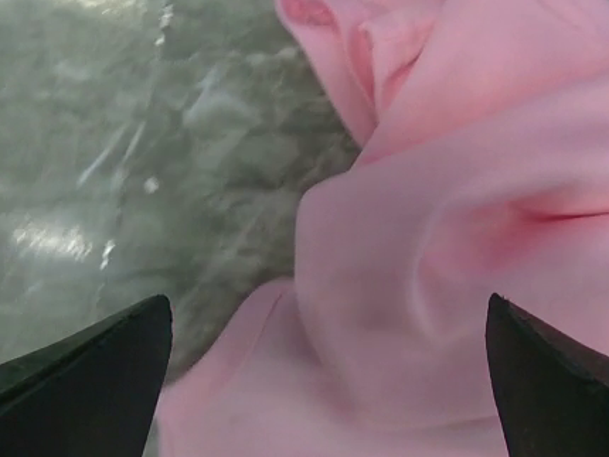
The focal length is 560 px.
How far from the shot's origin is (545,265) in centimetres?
17.2

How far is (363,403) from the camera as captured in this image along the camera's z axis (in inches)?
7.51

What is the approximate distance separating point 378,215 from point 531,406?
7.4 cm

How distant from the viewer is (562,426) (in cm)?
9.1

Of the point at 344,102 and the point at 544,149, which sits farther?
the point at 344,102

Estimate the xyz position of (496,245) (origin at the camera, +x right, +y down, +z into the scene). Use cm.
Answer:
(6.2, 0.5, 17.5)

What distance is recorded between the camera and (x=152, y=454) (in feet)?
0.72

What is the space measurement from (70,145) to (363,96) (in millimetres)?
98

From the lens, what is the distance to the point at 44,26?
18.0 cm

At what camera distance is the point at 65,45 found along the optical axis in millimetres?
182

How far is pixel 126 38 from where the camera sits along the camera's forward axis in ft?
0.61

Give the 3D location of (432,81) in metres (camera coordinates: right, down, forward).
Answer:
(0.040, -0.046, 0.174)

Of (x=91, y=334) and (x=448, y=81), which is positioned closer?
(x=91, y=334)

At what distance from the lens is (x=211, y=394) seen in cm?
19.8

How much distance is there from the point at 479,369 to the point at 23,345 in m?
0.16

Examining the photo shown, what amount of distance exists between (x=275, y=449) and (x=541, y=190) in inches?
5.24

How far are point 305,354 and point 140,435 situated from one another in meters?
0.08

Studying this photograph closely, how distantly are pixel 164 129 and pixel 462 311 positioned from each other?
4.56 inches

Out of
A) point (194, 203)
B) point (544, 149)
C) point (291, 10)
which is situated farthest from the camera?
point (194, 203)

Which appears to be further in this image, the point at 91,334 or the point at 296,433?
the point at 296,433

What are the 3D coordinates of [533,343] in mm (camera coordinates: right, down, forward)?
(45, 23, 106)

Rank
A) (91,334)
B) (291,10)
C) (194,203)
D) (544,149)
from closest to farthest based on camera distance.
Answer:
(91,334)
(544,149)
(291,10)
(194,203)

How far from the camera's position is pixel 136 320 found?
0.422 feet
